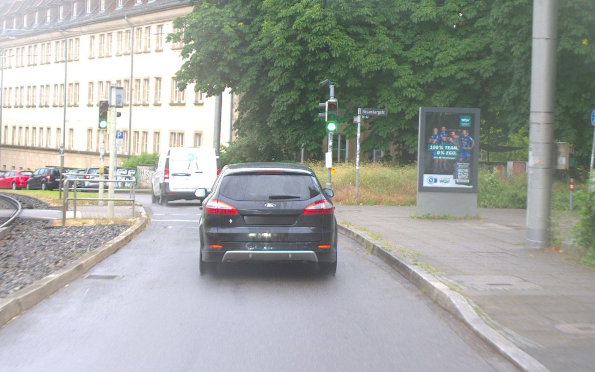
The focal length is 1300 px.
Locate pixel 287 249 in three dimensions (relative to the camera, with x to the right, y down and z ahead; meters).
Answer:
(-0.13, 0.77, 15.91)

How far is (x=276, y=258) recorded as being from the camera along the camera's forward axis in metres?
15.9

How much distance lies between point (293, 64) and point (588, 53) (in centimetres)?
1279

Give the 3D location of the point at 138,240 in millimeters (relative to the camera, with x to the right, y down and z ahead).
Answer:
(-2717, 924, 22213)

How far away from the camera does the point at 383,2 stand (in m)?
50.1

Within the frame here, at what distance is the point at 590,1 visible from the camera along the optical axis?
4113 centimetres

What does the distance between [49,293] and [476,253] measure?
23.6 ft

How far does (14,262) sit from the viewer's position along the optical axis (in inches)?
667

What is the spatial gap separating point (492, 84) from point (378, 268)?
33.0 meters

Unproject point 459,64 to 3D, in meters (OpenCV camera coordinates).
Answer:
(6.08, -4.55, 48.97)

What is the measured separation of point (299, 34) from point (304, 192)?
38.9 meters

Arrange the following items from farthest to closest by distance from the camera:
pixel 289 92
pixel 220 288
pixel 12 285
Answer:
pixel 289 92, pixel 220 288, pixel 12 285

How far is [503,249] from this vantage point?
19.5 meters

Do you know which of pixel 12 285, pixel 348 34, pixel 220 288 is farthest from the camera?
pixel 348 34

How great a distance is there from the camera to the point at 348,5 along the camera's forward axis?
49.2 meters

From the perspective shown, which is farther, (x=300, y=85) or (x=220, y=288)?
(x=300, y=85)

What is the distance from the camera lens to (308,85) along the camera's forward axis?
51.4 meters

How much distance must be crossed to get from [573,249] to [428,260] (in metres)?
3.35

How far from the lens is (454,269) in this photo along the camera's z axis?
15.8m

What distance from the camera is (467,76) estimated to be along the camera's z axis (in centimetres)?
4928

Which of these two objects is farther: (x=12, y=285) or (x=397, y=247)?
(x=397, y=247)

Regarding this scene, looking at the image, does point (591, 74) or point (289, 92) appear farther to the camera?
point (289, 92)

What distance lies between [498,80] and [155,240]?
33595 mm
